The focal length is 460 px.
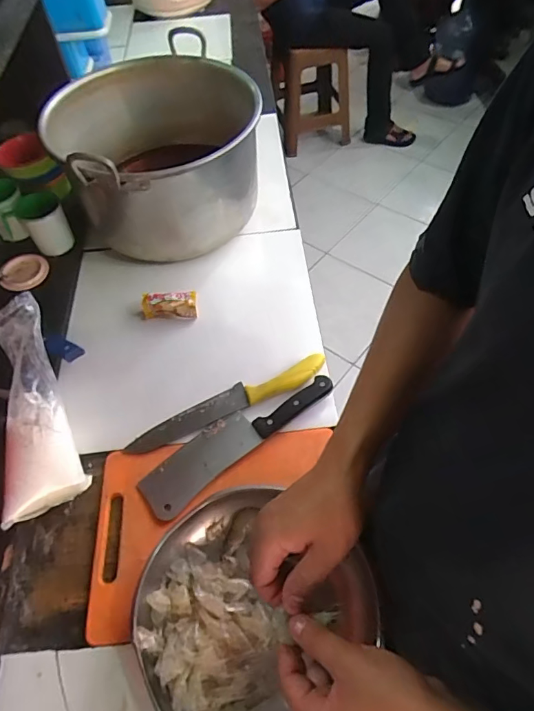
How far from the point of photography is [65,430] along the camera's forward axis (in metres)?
0.59

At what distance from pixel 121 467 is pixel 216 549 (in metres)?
0.17

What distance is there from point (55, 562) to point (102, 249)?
55.0 centimetres

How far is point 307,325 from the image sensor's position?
0.76m

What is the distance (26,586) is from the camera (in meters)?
0.54

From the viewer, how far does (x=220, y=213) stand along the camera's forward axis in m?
0.77

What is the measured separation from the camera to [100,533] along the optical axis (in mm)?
570

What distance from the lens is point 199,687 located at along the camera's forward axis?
0.43 m

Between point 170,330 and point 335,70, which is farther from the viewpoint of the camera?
point 335,70

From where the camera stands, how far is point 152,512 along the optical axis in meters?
0.57

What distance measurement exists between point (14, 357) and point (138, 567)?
34.4 cm

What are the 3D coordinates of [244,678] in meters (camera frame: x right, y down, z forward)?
(-0.022, 0.324, 0.460)

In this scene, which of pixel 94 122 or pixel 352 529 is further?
pixel 94 122

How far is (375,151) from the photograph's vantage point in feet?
8.63

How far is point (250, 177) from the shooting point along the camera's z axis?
79.2cm

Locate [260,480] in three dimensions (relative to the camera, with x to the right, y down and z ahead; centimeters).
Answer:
(-0.8, 16.1, 59.0)

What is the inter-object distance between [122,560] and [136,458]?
4.95 inches

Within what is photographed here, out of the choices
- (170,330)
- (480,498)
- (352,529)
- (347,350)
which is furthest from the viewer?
(347,350)

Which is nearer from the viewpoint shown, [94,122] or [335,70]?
[94,122]

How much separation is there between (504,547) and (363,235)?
2094mm

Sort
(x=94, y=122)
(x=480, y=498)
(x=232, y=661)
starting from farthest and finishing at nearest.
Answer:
1. (x=94, y=122)
2. (x=232, y=661)
3. (x=480, y=498)

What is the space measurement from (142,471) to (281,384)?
220 millimetres

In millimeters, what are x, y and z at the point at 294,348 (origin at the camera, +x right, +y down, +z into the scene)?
(45, -12, 762)
